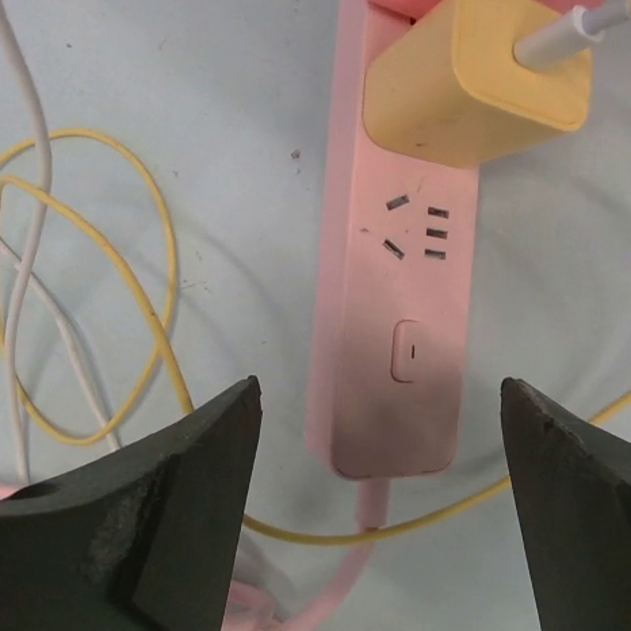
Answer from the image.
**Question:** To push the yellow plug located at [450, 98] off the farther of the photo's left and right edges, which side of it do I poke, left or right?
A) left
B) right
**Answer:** B

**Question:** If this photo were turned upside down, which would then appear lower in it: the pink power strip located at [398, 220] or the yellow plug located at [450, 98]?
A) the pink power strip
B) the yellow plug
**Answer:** B

